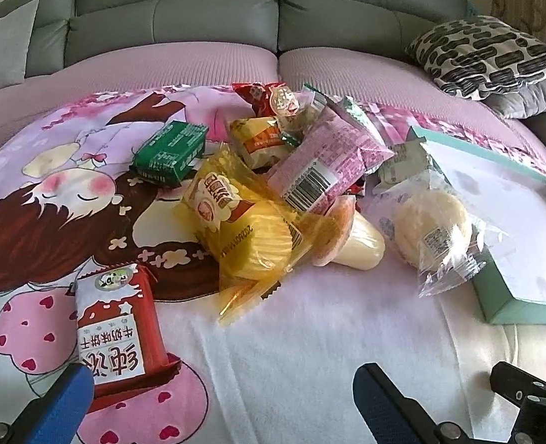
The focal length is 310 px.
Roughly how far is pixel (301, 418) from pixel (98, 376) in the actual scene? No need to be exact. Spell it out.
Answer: Nine centimetres.
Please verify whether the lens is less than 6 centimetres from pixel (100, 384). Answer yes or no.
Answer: No.
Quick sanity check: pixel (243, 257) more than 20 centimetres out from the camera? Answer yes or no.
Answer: No.
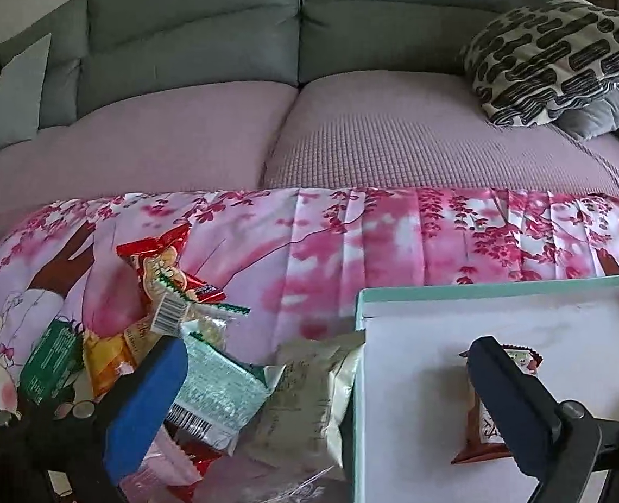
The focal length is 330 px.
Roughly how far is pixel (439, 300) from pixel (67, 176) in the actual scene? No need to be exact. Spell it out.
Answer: Sixty-two centimetres.
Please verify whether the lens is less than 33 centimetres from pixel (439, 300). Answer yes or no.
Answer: Yes.
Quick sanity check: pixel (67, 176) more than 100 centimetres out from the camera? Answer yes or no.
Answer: No.
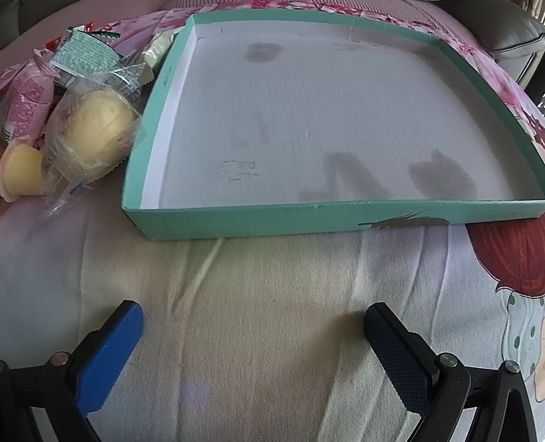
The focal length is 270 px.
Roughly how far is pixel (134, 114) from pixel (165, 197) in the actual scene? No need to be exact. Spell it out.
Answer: Five centimetres.
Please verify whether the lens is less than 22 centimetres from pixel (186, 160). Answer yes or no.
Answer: Yes.
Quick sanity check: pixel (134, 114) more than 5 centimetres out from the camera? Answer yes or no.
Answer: Yes.
